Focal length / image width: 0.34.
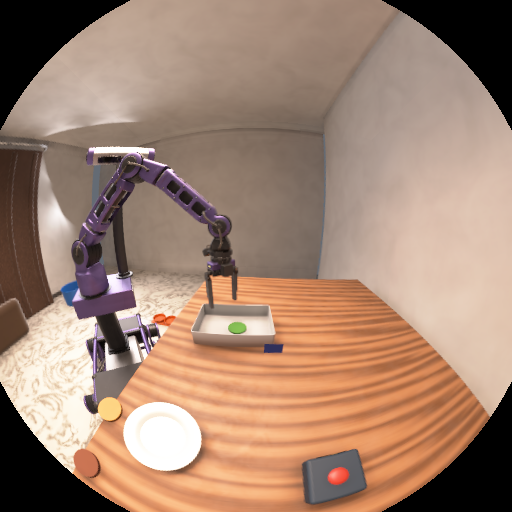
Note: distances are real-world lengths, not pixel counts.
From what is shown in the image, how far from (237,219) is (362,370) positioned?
8.664ft

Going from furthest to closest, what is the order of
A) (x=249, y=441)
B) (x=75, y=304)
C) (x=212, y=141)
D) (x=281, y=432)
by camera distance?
(x=212, y=141) → (x=75, y=304) → (x=281, y=432) → (x=249, y=441)

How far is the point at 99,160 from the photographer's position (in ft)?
1.261

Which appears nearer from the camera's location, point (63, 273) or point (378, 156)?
point (378, 156)

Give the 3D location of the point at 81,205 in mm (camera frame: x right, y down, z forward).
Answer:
(-3305, -957, 1937)

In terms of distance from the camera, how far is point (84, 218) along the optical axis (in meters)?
2.070

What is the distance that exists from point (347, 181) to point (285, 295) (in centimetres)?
133.3

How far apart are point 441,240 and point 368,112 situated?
1136 mm

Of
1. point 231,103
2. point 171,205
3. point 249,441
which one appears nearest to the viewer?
point 249,441

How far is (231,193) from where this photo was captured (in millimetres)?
2644

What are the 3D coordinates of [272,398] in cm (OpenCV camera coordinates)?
(3.9, 33.5, 30.5)

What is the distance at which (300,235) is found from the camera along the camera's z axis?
2765mm

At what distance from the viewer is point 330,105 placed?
1.421 m

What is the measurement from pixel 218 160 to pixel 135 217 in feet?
6.541

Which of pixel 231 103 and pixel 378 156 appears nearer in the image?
pixel 378 156

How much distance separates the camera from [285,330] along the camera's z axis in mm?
571

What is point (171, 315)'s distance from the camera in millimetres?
1723

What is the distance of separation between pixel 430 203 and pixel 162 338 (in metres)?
1.285

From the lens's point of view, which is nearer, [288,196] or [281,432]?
[281,432]

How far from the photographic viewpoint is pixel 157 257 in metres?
2.984

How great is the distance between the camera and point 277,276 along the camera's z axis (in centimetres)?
296.1

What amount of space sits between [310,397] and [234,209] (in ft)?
8.826

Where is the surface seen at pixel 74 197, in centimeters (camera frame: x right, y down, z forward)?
(-330.9, -106.6, 172.3)
